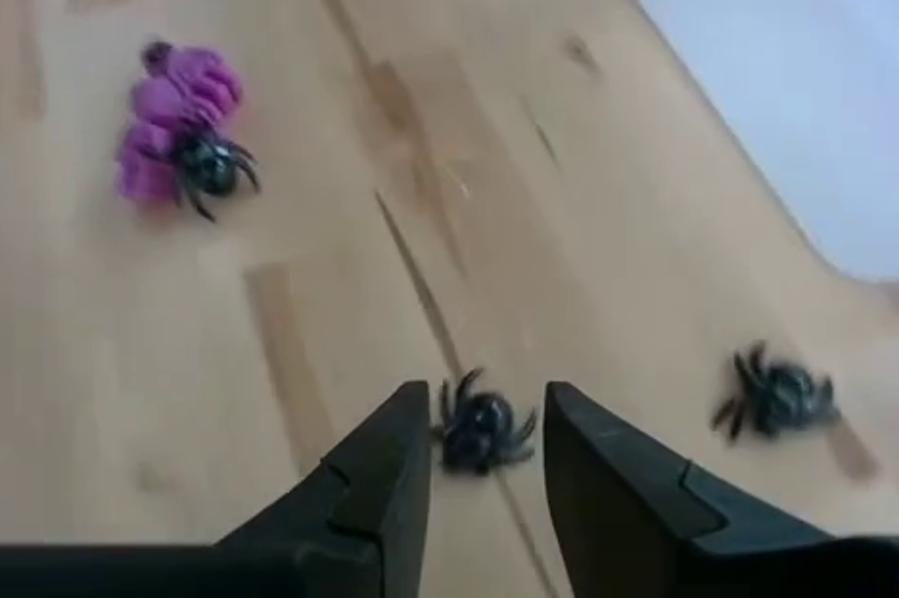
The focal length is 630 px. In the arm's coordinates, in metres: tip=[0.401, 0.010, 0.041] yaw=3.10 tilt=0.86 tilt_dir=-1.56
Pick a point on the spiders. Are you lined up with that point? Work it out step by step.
Spiders: pixel (484, 428)
Spot straight below the gripper: (492, 483)
Offset right in the picture ≈ -0.001 m
Offset up in the picture ≈ 0.012 m
Picture right, in the arm's axes = (cos(yaw), sin(yaw)) = (cos(3.10), sin(3.10)) = (-0.999, 0.042)
Picture up, in the arm's axes = (-sin(yaw), cos(yaw)) = (-0.042, -0.999)
Move = offset right × picture right + offset up × picture up = -0.001 × (-0.999, 0.042) + 0.012 × (-0.042, -0.999) = (0.000, -0.012) m
New position = tip + move = (0.401, 0.010) + (0.000, -0.012) = (0.401, -0.002) m
Length of the move = √(0.000² + (-0.012)²) = 0.012 m
Lined up (within 0.02 m)? 0.012 < 0.02, so yes
